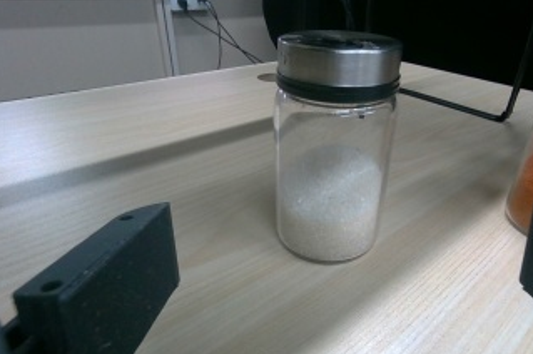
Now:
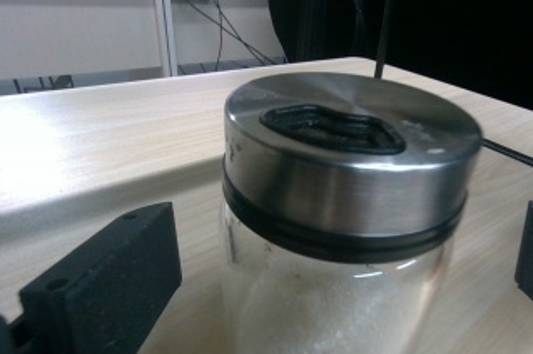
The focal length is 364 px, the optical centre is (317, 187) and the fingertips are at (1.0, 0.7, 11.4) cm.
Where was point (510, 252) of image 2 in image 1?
[465, 171]
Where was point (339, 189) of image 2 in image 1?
[334, 63]
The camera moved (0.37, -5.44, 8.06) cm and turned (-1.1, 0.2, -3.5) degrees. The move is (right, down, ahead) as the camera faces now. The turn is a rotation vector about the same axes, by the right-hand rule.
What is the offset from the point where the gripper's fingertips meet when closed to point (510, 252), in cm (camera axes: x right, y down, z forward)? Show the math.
Same point in image 1: (465, 171)
Lens distortion: small
With the camera's turn undone = (465, 171) rotated by (1.1, -0.2, 3.5) degrees = (465, 173)
Disparity in y = 173 - 252 = -79 px
Pixels from centre = 173 - 187 = -14 px
Depth = (focal length × move down - pixels from centre × move ahead) / disparity = (364 × (-5.44) - (-14) × 8.06) / (-79) = (-1980.16 - (-112.84)) / (-79) = -1867.32 / (-79) = 23.6 cm
Right of the camera = (x - centre x) × depth / focal length = (510 - 317) × 23.6 / 364 = 12.5 cm
Down from the camera = (y - centre y) × depth / focal length = (252 - 187) × 23.6 / 364 = 4.2 cm
From the fingertips = (right, down, depth) - fingertips = (12.5, 4.2, 23.6) - (1.0, 0.7, 11.4) = (11.5, 3.5, 12.2) cm
Would closing now pinch that exact spot? no
